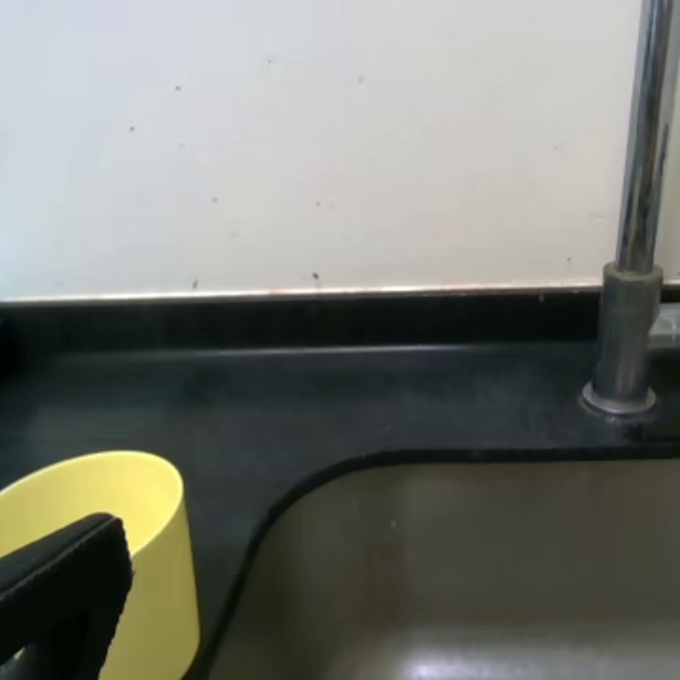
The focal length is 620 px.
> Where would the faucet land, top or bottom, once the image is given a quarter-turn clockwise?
bottom
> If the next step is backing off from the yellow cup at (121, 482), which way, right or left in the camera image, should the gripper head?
right
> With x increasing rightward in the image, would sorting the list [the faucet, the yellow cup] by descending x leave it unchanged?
yes
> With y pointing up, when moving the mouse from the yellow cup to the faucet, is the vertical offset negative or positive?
positive
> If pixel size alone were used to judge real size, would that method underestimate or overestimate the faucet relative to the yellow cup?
underestimate
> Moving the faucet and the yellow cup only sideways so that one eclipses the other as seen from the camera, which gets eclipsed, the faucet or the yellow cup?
the faucet
